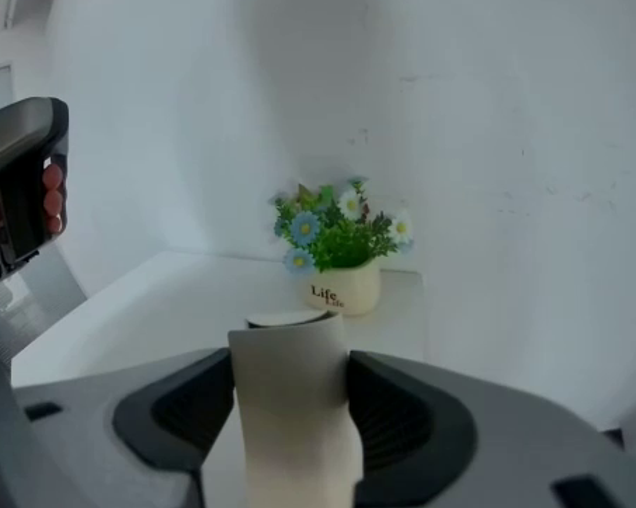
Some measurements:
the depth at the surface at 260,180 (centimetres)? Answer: Maybe 37.6 cm.
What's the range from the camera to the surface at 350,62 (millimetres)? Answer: Maybe 237 mm.
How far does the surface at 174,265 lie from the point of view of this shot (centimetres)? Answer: Looks like 50.7 cm.
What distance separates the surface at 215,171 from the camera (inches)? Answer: I'd say 15.8 in.
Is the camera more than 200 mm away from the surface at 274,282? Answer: yes
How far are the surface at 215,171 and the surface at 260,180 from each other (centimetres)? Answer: roughly 11.6 cm
